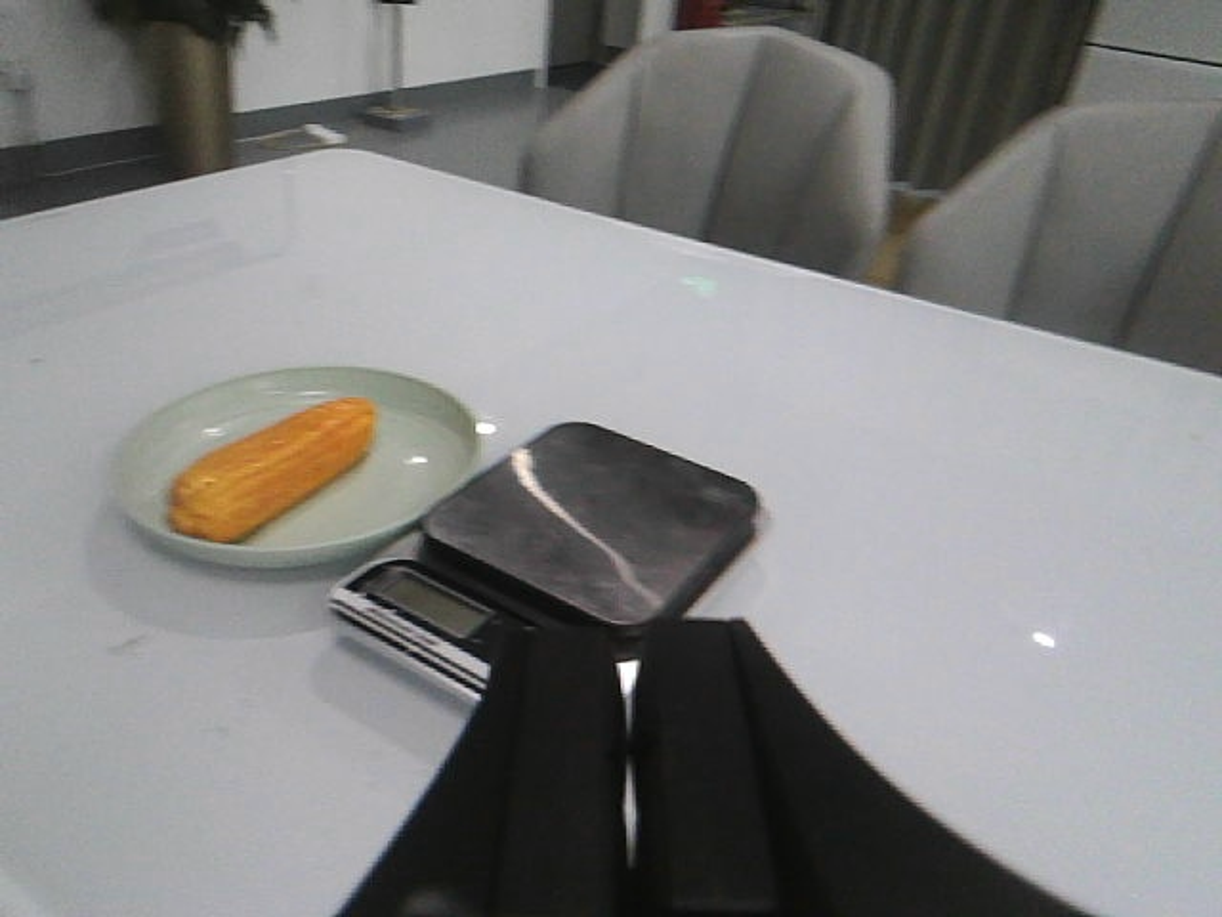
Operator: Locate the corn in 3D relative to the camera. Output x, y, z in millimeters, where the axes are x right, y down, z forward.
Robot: [-180, 22, 483]
